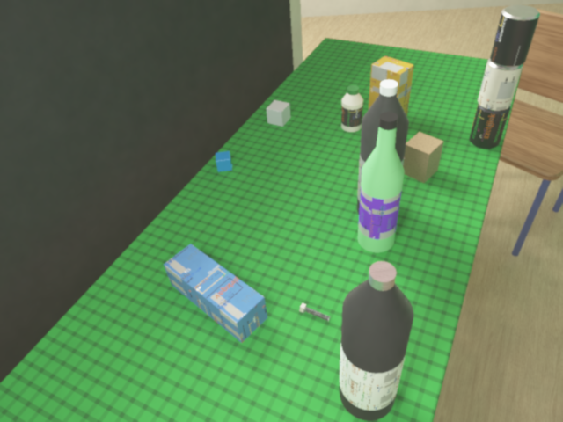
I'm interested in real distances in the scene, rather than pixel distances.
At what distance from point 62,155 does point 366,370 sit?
749mm

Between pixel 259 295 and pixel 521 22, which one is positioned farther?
pixel 521 22

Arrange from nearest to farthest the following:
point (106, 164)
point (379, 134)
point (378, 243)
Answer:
point (379, 134), point (378, 243), point (106, 164)

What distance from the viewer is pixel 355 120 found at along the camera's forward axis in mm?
1230

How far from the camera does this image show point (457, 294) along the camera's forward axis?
852 millimetres

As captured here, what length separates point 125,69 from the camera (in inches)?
41.36

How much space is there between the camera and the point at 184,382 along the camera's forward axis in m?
0.766

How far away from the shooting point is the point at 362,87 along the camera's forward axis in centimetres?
142.2

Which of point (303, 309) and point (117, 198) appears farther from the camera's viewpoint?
point (117, 198)

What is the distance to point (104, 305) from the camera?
0.892m

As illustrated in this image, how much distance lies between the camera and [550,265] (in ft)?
6.370

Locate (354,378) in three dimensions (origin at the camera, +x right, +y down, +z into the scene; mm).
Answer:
(100, 229, 623)

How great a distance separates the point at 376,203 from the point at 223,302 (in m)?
0.332

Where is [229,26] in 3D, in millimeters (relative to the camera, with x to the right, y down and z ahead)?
(-158, -557, 1378)

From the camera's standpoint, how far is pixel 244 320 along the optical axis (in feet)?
2.564

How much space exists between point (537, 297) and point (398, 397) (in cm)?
139.9

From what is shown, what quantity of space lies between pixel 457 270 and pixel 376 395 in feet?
1.184
